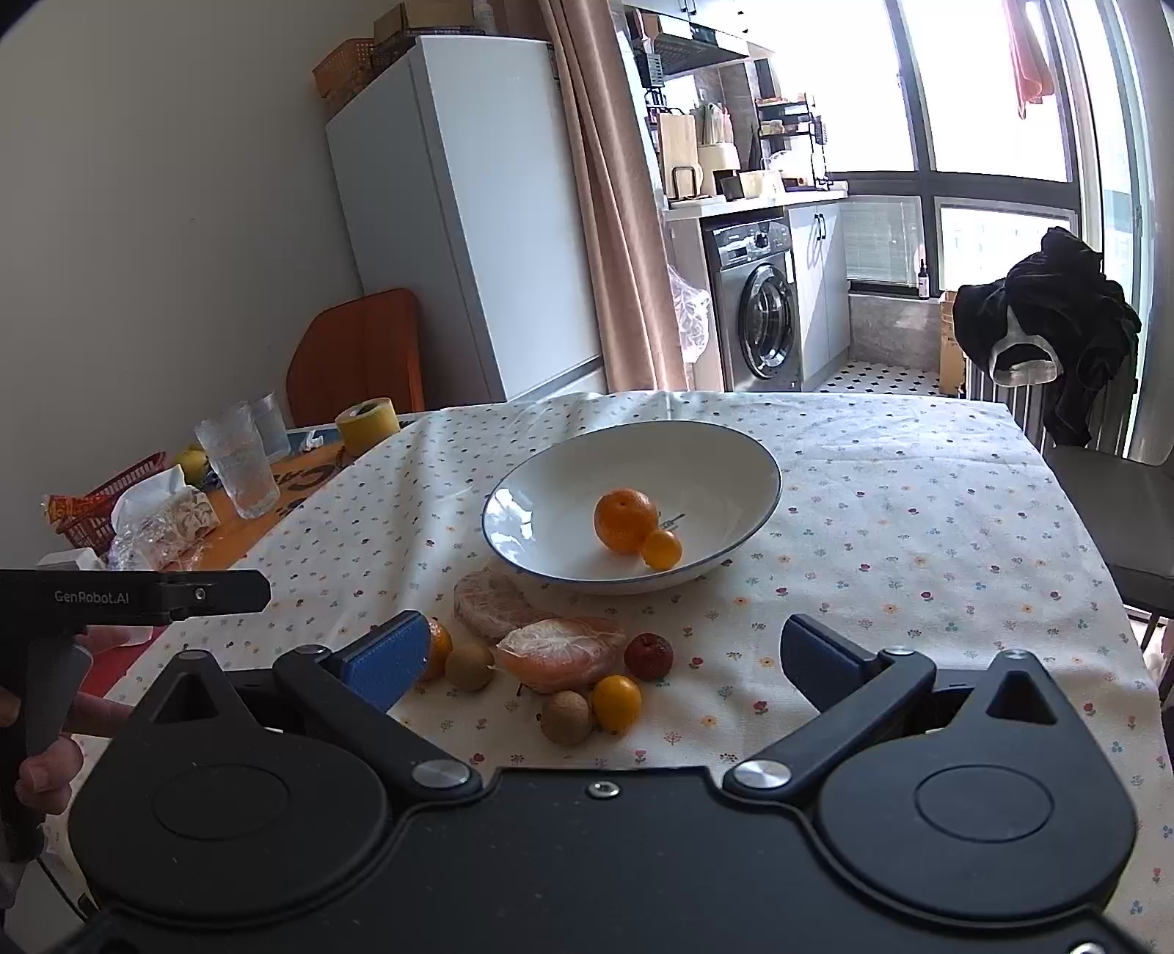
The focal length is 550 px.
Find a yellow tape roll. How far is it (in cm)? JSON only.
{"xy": [366, 425], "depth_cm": 63.9}
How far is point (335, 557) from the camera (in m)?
0.43
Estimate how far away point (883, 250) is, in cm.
237.3
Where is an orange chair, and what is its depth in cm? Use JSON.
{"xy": [360, 359], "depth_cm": 122.0}
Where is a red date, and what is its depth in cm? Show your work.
Position in the image: (648, 654)
Edge pixels: (626, 646), (671, 668)
Size in the image = √((671 - 626)² + (668 - 646)²) = 50 px
True size ≈ 2.6 cm
Distance = focal length · true size / size in the image = 550 · 2.6 / 50 = 28.6 cm
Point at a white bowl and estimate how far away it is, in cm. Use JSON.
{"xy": [558, 462], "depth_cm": 44.5}
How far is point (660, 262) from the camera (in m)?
1.35
